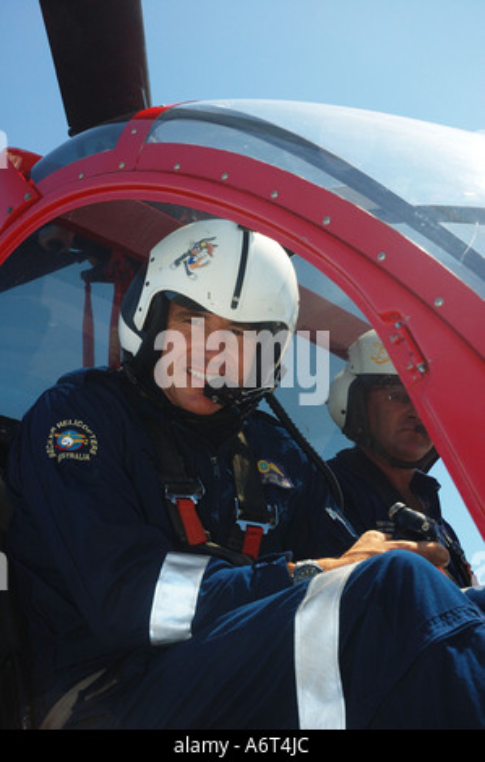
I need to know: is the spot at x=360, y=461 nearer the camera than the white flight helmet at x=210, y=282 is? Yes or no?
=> no
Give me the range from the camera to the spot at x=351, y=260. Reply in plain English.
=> Approximately 5.1 feet.
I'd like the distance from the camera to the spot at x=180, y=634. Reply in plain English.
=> Looks like 5.0 feet.
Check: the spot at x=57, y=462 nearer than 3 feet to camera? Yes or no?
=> no
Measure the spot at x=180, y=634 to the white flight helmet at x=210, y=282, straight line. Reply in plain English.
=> Roughly 1.9 feet.
